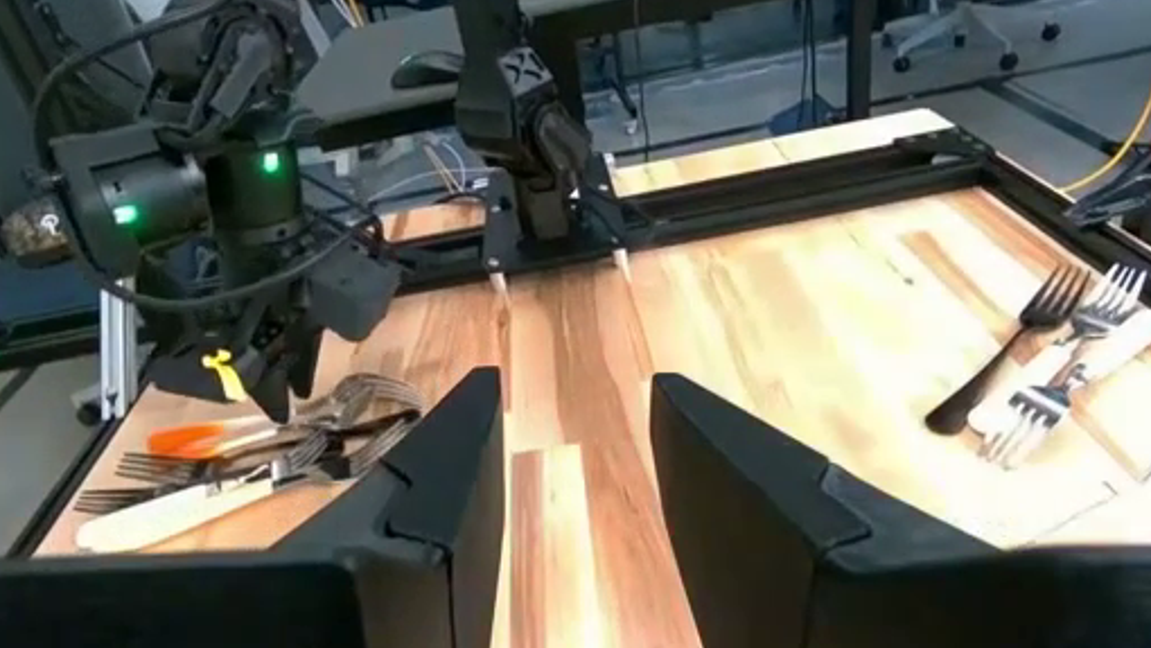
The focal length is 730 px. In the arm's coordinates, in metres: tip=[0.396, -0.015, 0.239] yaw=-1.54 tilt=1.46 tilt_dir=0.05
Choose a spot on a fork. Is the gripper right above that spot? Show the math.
Fork: at (1041, 405)
Going straight down, the gripper lands: below the picture
Error right in the picture ≈ 0.226 m
Error up in the picture ≈ 0.225 m
Picture right, in the arm's axes = (cos(yaw), sin(yaw)) = (cos(-1.54), sin(-1.54)) = (0.031, -1.000)
Picture up, in the arm's axes = (-sin(yaw), cos(yaw)) = (1.000, 0.031)
Move = error right × picture right + error up × picture up = 0.226 × (0.031, -1.000) + 0.225 × (1.000, 0.031) = (0.232, -0.219) m
New position = tip + move = (0.396, -0.015) + (0.232, -0.219) = (0.628, -0.234) m
Length of the move = √(0.232² + (-0.219)²) = 0.319 m
Lined up (within 0.02 m)? 0.319 ≥ 0.02, so no
